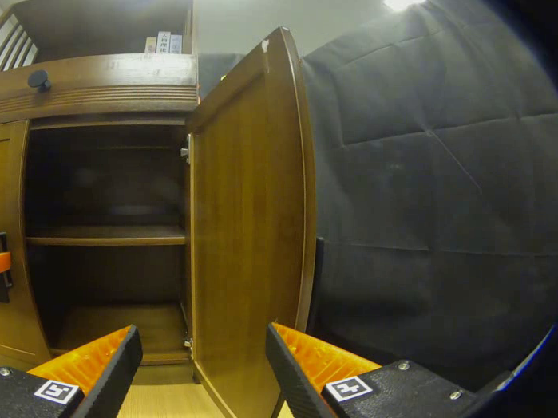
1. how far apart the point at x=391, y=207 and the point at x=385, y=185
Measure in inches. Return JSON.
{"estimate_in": 3.2}
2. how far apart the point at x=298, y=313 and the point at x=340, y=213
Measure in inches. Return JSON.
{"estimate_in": 30.4}
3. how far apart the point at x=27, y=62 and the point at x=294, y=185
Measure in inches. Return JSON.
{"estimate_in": 40.8}
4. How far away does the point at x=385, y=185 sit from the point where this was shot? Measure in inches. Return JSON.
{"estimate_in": 30.6}
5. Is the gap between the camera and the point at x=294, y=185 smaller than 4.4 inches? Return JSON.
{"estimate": false}
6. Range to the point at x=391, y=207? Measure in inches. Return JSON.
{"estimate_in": 29.7}
